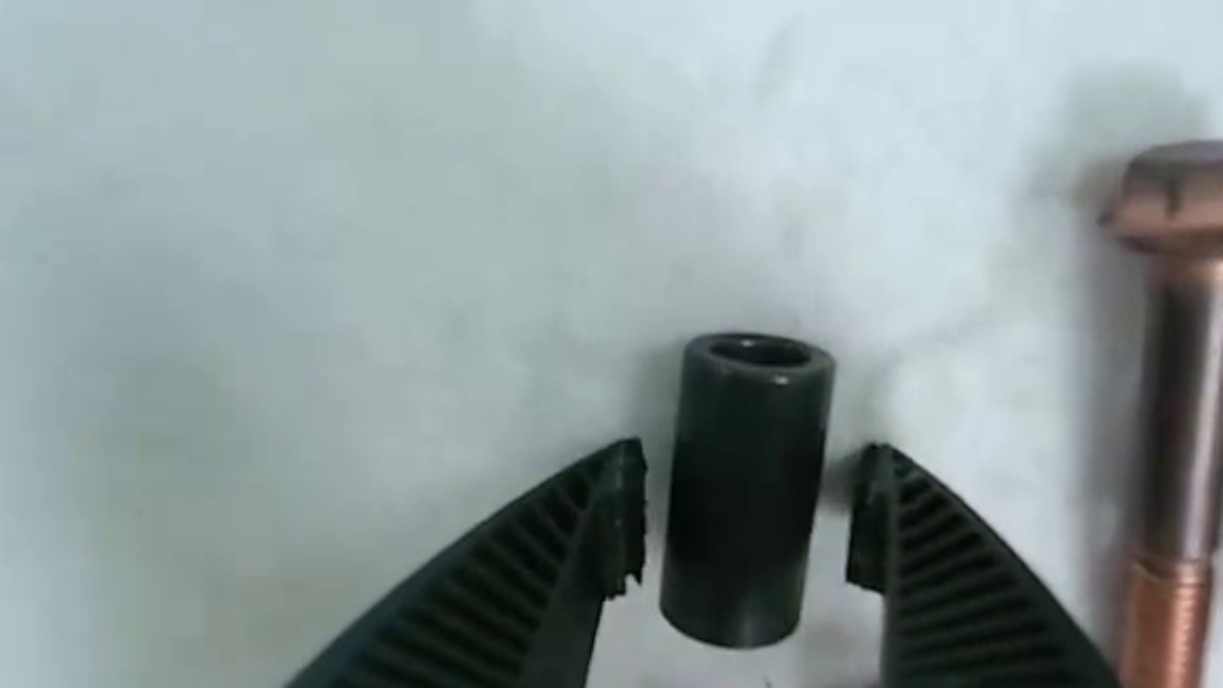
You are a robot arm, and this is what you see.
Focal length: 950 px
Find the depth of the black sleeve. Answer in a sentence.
The camera is separated from the black sleeve by 12.4 centimetres.
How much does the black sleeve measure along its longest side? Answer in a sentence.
The estimated length of the black sleeve is 4.3 centimetres.
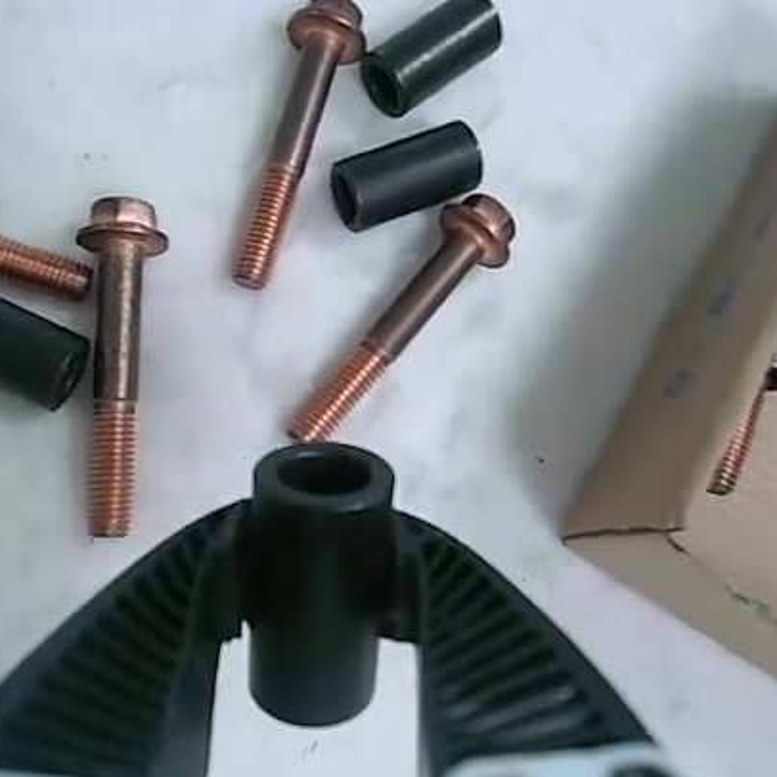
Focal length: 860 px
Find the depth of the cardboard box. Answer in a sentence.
The camera is separated from the cardboard box by 19.7 centimetres.
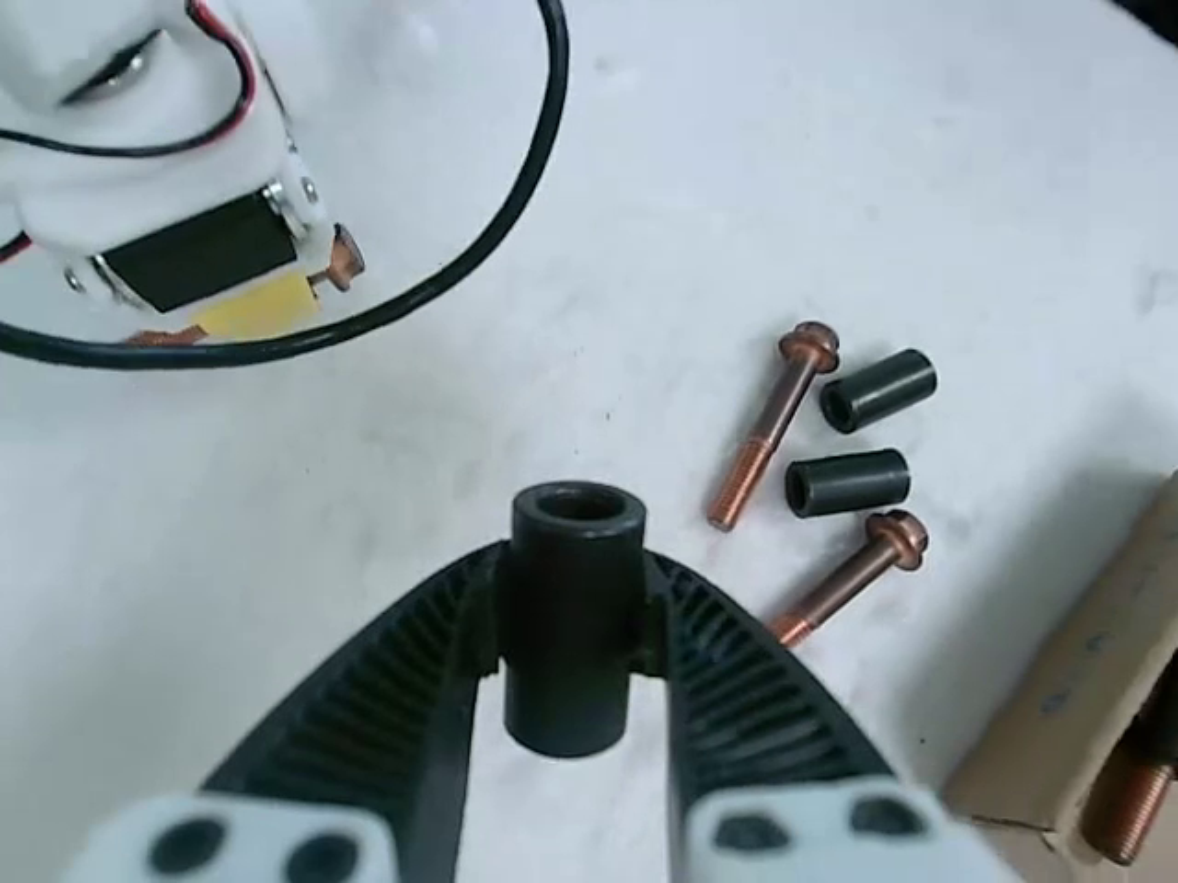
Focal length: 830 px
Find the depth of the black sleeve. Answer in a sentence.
The camera is separated from the black sleeve by 11.8 centimetres.
